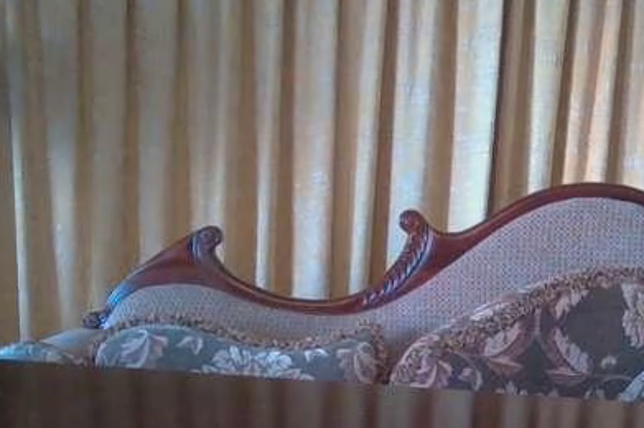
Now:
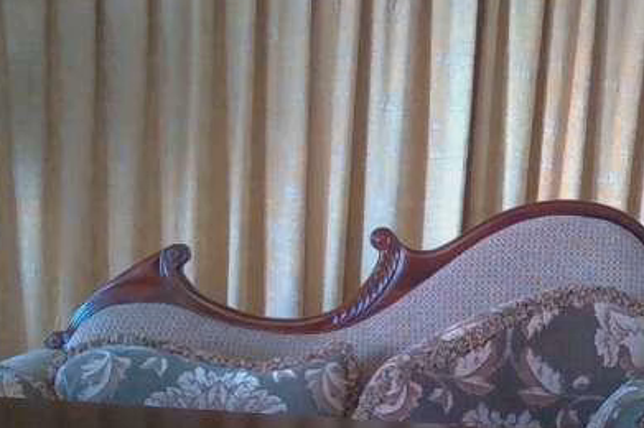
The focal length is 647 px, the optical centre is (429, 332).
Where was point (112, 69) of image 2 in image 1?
[143, 54]
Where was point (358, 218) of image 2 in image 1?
[385, 200]
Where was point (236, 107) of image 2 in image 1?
[264, 91]
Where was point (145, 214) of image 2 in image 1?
[176, 198]
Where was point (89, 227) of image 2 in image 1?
[121, 211]
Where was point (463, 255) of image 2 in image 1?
[491, 237]
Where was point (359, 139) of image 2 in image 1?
[386, 122]
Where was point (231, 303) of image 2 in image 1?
[260, 285]
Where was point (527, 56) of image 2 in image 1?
[554, 39]
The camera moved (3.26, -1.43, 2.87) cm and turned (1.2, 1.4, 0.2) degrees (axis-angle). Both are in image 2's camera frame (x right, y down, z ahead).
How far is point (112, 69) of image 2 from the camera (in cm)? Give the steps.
Match in image 1: (143, 54)
Lens distortion: small
Corrected for the turn = (143, 54) rotated by (-1.2, -1.4, -0.2) degrees = (126, 68)
Disparity in x = 126 - 112 = 14 px
Pixels from centre = 126 - 429 = -303 px
Depth = (focal length * move right - pixels from centre * move ahead) / disparity = (647 * 3.26 - (-303) * 2.87) / 14 = (2109.22 - (-869.61)) / 14 = 2978.83 / 14 = 212.8 cm
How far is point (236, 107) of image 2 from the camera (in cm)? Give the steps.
Match in image 1: (264, 91)
Lens distortion: small
Corrected for the turn = (264, 91) rotated by (-1.2, -1.4, -0.2) degrees = (248, 105)
Disparity in x = 248 - 236 = 12 px
Pixels from centre = 248 - 429 = -181 px
Depth = (focal length * move right - pixels from centre * move ahead) / disparity = (647 * 3.26 - (-181) * 2.87) / 12 = (2109.22 - (-519.47)) / 12 = 2628.69 / 12 = 219.1 cm
